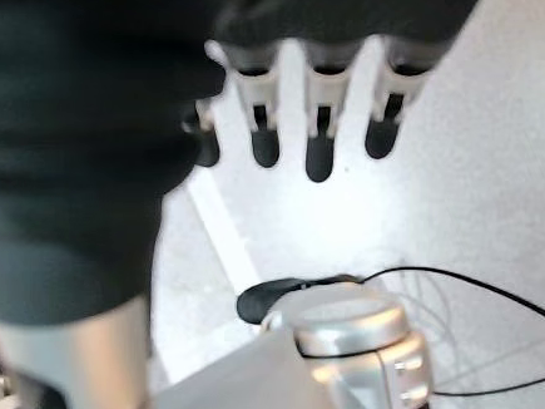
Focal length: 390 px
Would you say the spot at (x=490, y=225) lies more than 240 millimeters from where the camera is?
Yes.

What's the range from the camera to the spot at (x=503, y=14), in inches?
Around 24.8 inches.

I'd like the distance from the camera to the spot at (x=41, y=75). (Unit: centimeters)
Around 5.0 centimeters.

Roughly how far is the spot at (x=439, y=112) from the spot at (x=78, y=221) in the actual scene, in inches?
Around 25.5 inches.

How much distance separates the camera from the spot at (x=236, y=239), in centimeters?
Around 63.5 centimeters.

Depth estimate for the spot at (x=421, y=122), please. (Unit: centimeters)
Around 62.7 centimeters.

